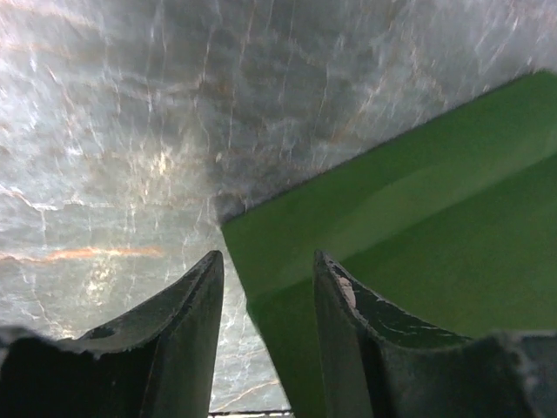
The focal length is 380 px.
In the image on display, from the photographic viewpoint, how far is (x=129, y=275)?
20.6cm

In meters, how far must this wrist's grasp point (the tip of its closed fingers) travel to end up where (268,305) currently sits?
0.04

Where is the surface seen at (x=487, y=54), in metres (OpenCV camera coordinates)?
(0.112, -0.083, 0.202)

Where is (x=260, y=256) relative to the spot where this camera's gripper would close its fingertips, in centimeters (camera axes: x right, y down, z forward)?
(-0.4, 0.5, 4.0)

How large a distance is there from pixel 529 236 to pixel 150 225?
17.7 centimetres

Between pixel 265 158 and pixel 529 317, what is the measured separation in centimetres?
13.2

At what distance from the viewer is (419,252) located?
17.2 centimetres

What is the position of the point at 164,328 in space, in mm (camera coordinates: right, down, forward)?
(-23, 24, 75)

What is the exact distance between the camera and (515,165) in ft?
0.61

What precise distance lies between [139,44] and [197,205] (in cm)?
8.2

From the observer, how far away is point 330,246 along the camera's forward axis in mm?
184

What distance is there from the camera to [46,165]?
154 mm

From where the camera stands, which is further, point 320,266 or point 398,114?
point 398,114

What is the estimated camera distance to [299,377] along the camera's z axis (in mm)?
156

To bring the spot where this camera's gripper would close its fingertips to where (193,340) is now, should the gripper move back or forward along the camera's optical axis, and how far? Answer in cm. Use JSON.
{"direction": "back", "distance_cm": 6.0}

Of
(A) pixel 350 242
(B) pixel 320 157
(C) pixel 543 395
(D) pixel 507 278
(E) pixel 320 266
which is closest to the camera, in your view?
(C) pixel 543 395

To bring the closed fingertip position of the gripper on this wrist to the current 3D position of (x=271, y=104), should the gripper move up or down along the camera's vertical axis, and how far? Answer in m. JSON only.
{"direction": "up", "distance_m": 0.068}

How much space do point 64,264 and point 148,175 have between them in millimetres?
65

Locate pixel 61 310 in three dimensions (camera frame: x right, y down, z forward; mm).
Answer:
(-120, 56, 203)

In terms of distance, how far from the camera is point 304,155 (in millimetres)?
199

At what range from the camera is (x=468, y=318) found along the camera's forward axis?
15.0cm

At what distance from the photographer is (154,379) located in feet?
0.20

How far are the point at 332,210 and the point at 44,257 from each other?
0.14m

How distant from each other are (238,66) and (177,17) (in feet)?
0.10

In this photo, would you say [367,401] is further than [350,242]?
No

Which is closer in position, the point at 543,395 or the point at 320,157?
the point at 543,395

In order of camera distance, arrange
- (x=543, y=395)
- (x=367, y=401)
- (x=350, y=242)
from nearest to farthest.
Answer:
1. (x=543, y=395)
2. (x=367, y=401)
3. (x=350, y=242)
